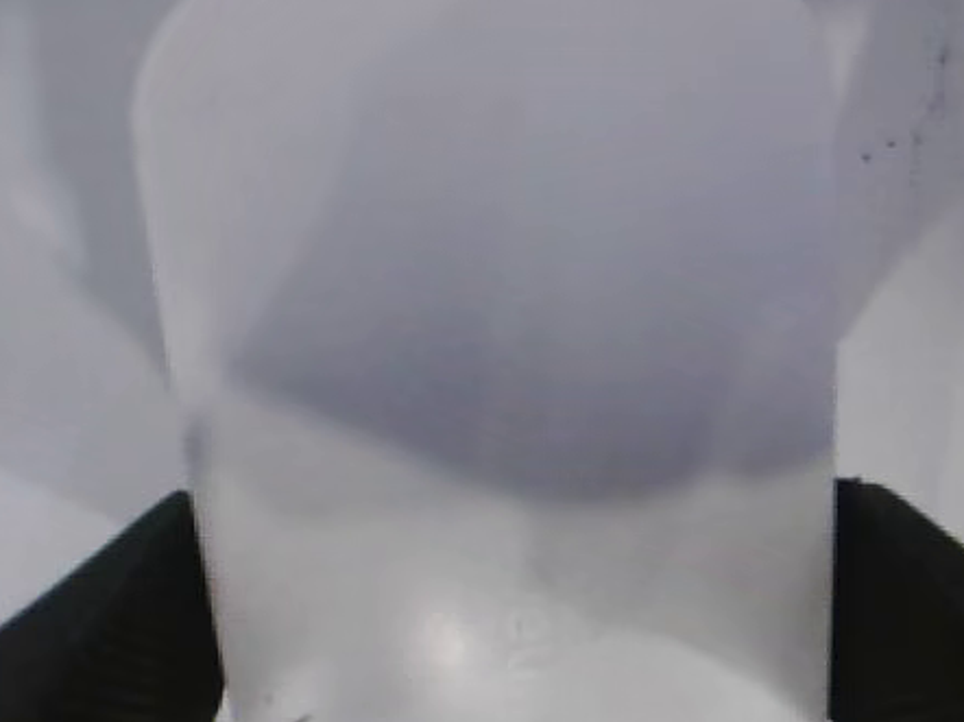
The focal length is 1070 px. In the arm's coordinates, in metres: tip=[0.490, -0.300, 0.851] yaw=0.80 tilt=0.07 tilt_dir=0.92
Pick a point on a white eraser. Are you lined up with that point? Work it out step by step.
White eraser: pixel (493, 282)
Where the gripper would land: (520, 552)
Gap right in the picture ≈ -0.003 m
Gap up in the picture ≈ 0.036 m
Picture right, in the arm's axes = (cos(yaw), sin(yaw)) = (cos(0.80), sin(0.80)) = (0.697, 0.717)
Picture up, in the arm's axes = (-sin(yaw), cos(yaw)) = (-0.717, 0.697)
Move = gap right × picture right + gap up × picture up = -0.003 × (0.697, 0.717) + 0.036 × (-0.717, 0.697) = (-0.028, 0.023) m
Target = tip + move = (0.490, -0.300) + (-0.028, 0.023) = (0.462, -0.277) m
Length of the move = √((-0.028)² + 0.023²) = 0.036 m
Lined up (within 0.02 m)? 0.036 ≥ 0.02, so no
